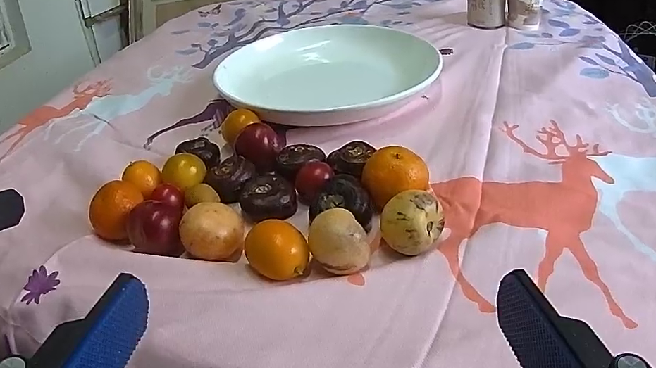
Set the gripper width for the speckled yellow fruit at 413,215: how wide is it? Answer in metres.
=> 0.040 metres
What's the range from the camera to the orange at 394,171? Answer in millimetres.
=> 290 millimetres
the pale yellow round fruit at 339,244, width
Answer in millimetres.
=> 33 millimetres
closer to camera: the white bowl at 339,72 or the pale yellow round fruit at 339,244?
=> the pale yellow round fruit
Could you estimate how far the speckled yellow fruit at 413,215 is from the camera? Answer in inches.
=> 9.9 inches
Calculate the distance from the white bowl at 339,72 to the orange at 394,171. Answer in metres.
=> 0.253 metres
